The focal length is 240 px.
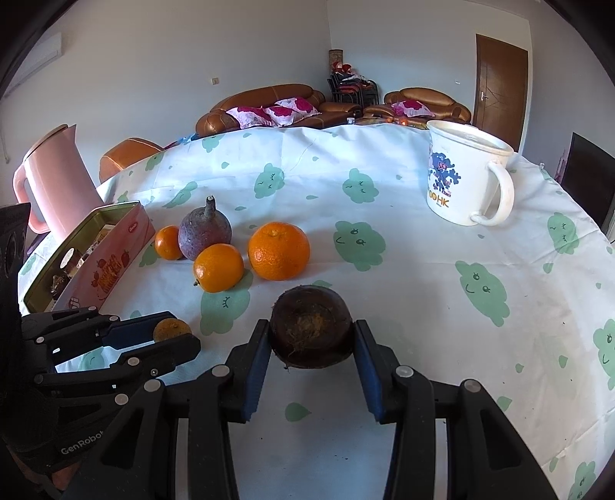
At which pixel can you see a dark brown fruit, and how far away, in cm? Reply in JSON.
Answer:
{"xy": [311, 332], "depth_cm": 10.6}

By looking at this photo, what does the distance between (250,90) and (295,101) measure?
59.3 centimetres

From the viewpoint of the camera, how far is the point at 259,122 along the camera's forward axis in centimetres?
200.9

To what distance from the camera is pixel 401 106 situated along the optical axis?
251.1 cm

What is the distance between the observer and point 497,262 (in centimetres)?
17.1

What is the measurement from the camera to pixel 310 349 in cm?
10.3

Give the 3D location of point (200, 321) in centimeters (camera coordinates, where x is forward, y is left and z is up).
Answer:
(15.9, 8.2, -4.2)

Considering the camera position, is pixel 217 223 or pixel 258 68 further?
pixel 258 68

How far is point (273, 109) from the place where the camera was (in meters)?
2.220

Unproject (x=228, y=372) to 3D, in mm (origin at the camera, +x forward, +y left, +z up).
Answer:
(75, 30, -39)

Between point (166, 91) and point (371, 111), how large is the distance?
8.561 ft

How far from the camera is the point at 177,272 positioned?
200 millimetres

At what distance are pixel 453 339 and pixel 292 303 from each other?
10.9 centimetres

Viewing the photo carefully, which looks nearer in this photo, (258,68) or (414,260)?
(414,260)

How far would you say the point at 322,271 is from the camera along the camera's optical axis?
0.184 meters

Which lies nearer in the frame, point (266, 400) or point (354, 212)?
point (266, 400)

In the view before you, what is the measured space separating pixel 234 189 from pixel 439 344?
30.4 cm

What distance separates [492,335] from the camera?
12.5 cm
